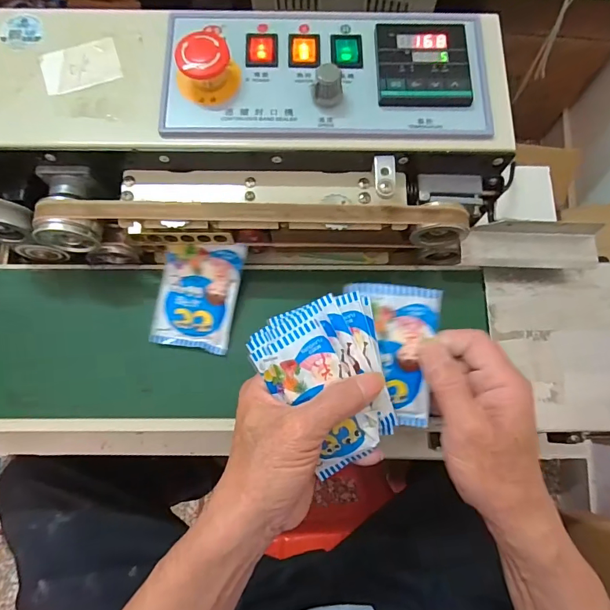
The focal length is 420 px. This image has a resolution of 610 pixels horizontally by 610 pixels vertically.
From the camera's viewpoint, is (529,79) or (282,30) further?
(529,79)

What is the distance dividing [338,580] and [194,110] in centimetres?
48.7

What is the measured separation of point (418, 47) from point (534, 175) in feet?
1.198

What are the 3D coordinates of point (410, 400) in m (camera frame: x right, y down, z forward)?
(0.079, 0.071, 0.313)

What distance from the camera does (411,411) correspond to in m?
0.315

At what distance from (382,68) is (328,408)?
0.258 metres

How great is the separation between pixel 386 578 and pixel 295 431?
1.028 ft

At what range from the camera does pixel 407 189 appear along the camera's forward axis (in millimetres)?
349

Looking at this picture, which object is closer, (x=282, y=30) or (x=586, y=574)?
(x=586, y=574)

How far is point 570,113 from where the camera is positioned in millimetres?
1311

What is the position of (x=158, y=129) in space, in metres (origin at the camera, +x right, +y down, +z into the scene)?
(-0.110, -0.132, 0.324)

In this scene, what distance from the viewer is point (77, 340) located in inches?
17.15

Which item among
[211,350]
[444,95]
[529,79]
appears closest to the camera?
[444,95]

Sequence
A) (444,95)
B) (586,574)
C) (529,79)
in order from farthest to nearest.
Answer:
(529,79) > (444,95) > (586,574)

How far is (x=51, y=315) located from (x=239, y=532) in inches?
11.38

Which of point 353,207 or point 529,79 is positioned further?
point 529,79

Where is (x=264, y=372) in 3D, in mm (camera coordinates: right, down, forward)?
(-28, 47, 295)

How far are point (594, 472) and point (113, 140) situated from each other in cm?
125.7

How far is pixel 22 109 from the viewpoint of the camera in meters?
0.336

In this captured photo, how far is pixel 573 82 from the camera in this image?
1.196m

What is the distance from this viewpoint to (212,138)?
1.062ft

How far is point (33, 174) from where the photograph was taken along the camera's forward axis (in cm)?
35.0

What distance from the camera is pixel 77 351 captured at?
0.435 metres
